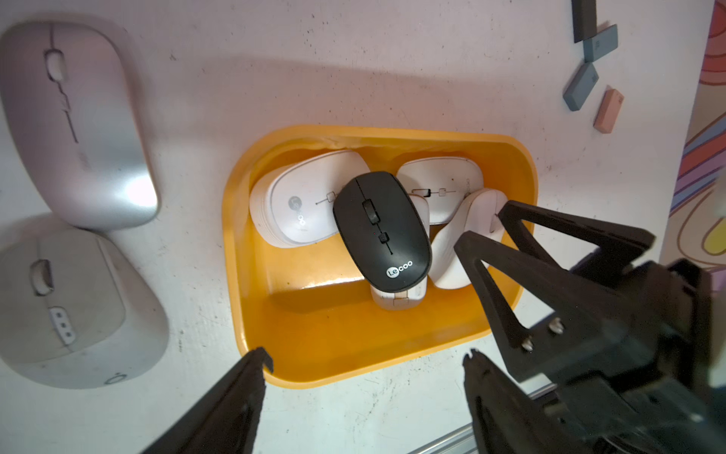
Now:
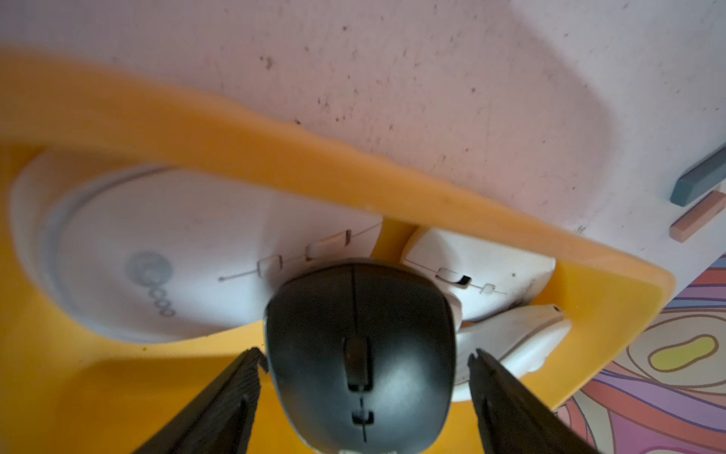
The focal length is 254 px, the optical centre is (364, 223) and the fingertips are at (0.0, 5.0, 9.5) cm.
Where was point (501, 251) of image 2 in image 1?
[436, 164]
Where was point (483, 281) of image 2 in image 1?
[437, 188]
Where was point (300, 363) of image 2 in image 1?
[350, 225]
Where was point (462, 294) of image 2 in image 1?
[429, 199]
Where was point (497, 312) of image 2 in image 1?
[457, 208]
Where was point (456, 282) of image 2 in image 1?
[426, 196]
